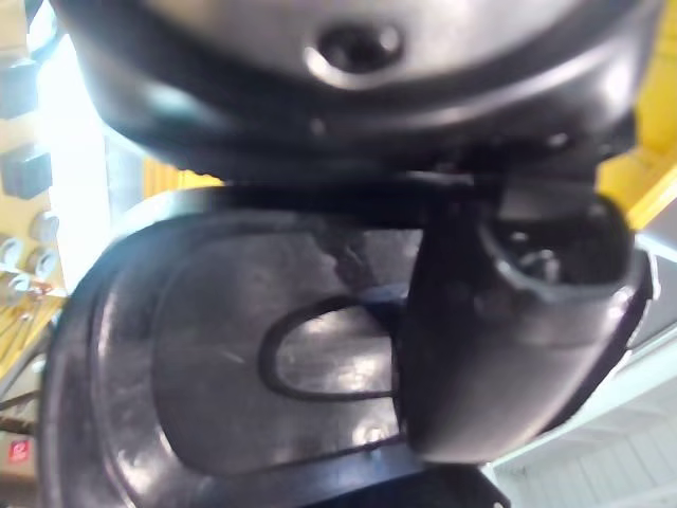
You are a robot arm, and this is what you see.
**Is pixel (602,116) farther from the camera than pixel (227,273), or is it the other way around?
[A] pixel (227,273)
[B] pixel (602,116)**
[A] pixel (227,273)

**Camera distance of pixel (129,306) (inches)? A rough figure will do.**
3 in

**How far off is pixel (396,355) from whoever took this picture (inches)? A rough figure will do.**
4 in

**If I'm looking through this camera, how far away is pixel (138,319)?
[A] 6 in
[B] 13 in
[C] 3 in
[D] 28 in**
[C] 3 in

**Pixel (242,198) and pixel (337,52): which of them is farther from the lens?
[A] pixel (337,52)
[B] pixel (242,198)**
[B] pixel (242,198)

